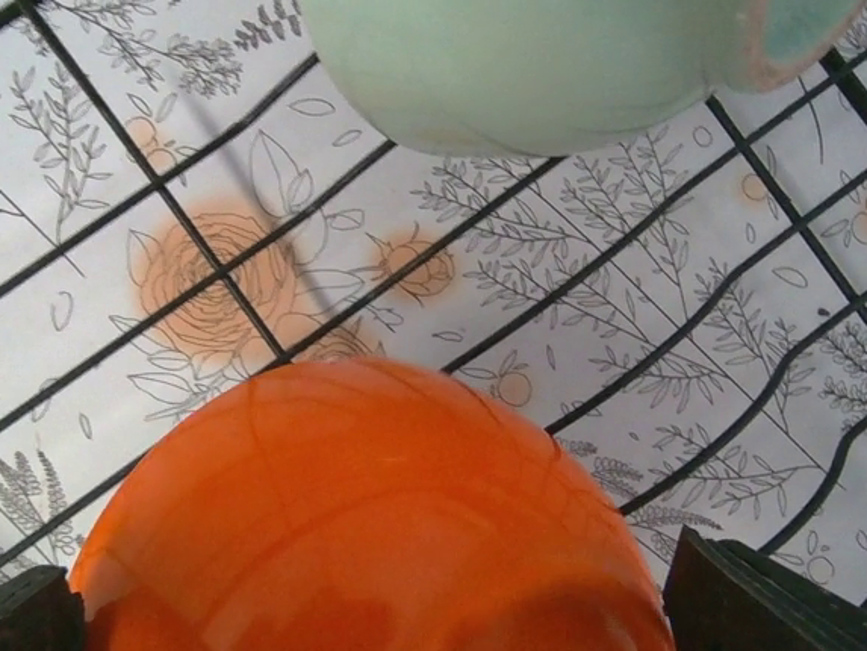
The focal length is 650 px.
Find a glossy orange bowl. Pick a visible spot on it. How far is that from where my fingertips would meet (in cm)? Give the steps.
Where the fingertips would meet: pixel (376, 600), depth ~ 9.5 cm
Glossy orange bowl: pixel (362, 563), depth ~ 8.1 cm
Ahead = object depth - fingertip depth = 8.1 - 9.5 = -1.4 cm
Right of the fingertips ~ -0.2 cm
Down from the fingertips ~ -1.0 cm
Total distance = sqrt(ahead**2 + right**2 + down**2) = sqrt((-1.4)**2 + (-0.2)**2 + (-1.0)**2) = 1.7 cm
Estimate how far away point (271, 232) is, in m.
0.170
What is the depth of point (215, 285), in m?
0.183
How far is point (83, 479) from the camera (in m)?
0.177
